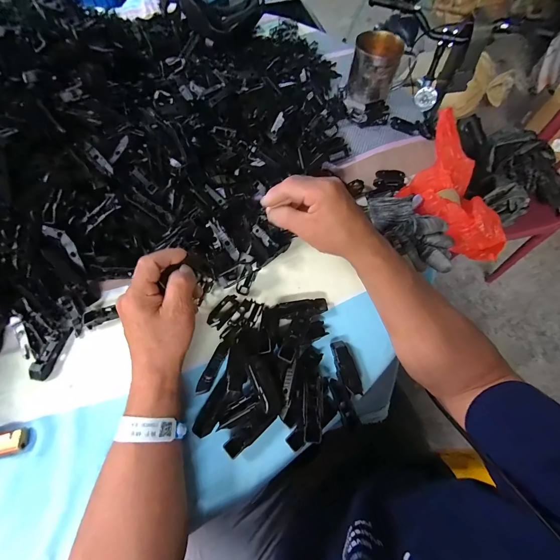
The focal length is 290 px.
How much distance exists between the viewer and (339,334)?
0.38 m

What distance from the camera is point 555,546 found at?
0.619 feet

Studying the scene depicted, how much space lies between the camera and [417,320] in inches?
13.02

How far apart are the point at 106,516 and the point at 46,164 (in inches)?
15.26

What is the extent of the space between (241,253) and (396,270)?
7.99 inches

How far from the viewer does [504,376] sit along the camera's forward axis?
0.33m

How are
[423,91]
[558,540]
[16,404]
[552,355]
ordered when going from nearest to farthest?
[558,540]
[16,404]
[423,91]
[552,355]

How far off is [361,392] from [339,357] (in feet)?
0.16

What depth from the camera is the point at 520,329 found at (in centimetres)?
122.2

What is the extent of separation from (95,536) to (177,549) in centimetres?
7.4

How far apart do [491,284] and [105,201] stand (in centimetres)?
153.6

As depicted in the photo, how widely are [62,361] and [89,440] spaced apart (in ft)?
0.34

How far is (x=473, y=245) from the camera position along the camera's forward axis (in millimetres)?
430

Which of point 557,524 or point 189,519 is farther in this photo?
point 189,519

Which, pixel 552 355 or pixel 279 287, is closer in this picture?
pixel 279 287

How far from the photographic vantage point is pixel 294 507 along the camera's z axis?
55.4 cm

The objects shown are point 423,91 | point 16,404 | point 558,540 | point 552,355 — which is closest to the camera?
point 558,540

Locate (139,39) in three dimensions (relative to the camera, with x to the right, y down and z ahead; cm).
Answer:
(-29.3, -50.3, 61.0)

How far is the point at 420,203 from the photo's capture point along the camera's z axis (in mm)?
459

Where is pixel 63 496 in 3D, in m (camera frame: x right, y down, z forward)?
(-0.223, 0.223, 0.301)

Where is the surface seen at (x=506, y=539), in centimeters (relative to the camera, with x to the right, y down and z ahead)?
(16.9, 19.3, 21.7)

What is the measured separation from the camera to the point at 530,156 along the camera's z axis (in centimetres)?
93.5
